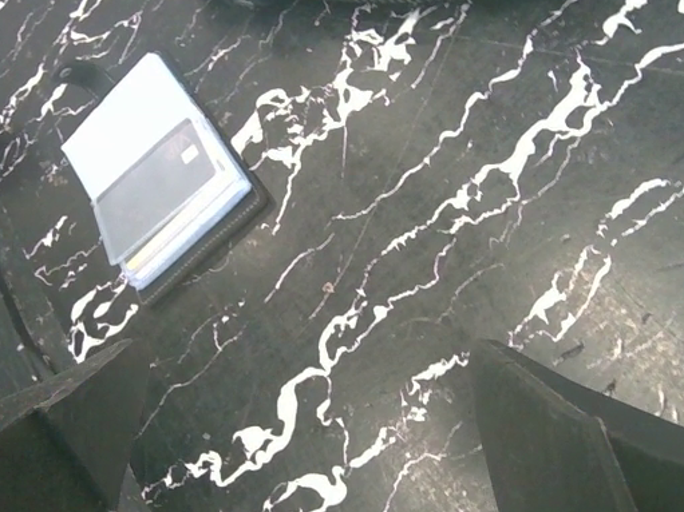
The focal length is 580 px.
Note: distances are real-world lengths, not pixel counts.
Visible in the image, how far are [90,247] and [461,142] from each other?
0.25 metres

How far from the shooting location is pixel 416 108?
0.31 metres

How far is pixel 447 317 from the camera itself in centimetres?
28.2

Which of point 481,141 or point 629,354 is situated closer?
point 629,354

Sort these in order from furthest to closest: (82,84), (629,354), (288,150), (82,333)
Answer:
(82,84) → (82,333) → (288,150) → (629,354)

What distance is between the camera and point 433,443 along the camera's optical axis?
0.27 meters

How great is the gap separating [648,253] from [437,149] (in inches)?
4.36

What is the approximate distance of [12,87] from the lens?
0.46 m

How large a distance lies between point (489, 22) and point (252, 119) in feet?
0.47

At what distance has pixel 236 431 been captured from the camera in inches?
12.23

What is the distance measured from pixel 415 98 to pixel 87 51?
0.27 m

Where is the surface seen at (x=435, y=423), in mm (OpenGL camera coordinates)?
(44, -79, -272)

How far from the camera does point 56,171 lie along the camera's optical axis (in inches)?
16.34

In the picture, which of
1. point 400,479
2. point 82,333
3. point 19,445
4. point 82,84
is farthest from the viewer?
point 82,84

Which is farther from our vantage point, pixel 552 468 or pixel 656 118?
pixel 656 118

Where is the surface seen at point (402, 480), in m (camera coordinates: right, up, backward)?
(0.028, -0.106, -0.271)

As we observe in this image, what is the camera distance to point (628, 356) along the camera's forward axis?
24.9cm

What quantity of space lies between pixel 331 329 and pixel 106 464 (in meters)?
0.19

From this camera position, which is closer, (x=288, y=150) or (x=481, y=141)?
(x=481, y=141)

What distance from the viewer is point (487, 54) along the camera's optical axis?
30.6 centimetres

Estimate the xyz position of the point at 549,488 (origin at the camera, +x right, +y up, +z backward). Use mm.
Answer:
(36, -40, -100)

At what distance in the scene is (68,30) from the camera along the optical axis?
1.464ft
